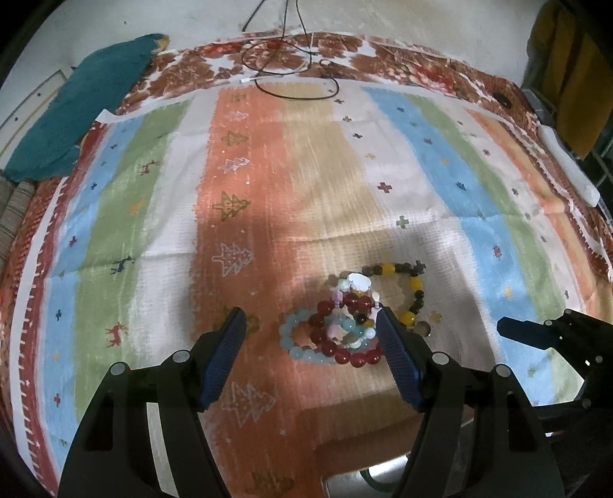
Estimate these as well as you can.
Give the 3D distance separating the spot at pixel (215, 306) and the spot at pixel (426, 119). Measure in inches.
20.2 inches
What depth does the camera see the spot at pixel (293, 446) at in inches?
5.6 inches
Answer this for the image: the spot at pixel (506, 198) closer to the camera than the spot at pixel (426, 119)? (yes/no)
yes
Is the camera closer to the spot at pixel (285, 202) than to the spot at pixel (215, 306)? (yes/no)
no
